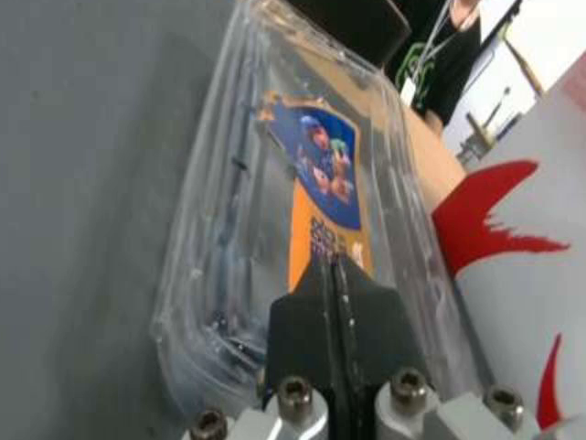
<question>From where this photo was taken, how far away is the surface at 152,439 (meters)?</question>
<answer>~0.113 m.</answer>
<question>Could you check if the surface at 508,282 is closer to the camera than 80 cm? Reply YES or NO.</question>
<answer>YES.</answer>
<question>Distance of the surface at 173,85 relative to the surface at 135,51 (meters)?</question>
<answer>~0.020 m.</answer>
